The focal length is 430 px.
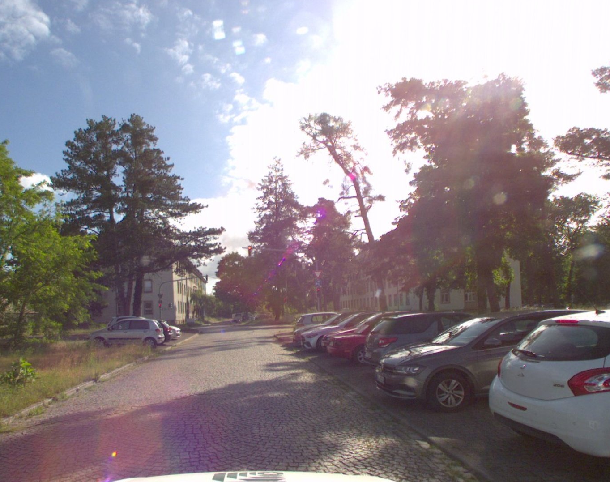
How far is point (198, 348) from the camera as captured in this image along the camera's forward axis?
19.2m

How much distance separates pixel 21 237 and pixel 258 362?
1391 cm

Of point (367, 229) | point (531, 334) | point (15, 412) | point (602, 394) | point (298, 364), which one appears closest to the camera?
point (602, 394)

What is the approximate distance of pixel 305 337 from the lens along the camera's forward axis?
55.3 feet

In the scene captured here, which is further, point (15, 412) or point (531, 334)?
point (15, 412)

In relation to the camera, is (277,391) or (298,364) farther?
(298,364)

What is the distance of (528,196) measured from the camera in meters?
21.4

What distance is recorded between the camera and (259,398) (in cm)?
749

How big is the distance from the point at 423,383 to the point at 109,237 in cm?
3428

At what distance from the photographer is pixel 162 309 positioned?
66.8m

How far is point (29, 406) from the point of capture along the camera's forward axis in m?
6.85

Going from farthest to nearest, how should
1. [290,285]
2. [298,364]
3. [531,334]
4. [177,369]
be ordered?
[290,285] > [298,364] > [177,369] > [531,334]

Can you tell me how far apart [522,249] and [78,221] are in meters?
34.4

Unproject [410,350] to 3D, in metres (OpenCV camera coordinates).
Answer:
(1.65, 1.76, 7.17)

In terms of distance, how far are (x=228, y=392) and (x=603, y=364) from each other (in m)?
5.91

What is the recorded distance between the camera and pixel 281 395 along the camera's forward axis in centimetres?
769

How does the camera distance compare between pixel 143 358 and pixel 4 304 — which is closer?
pixel 143 358

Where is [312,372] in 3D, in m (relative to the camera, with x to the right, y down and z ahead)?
(0.15, 3.40, 11.19)

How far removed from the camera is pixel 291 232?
204ft

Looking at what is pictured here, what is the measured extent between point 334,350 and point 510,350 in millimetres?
7490

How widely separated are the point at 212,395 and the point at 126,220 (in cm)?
3508

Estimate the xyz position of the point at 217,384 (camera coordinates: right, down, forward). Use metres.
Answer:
(-1.92, 3.03, 8.91)

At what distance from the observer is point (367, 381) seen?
963 cm
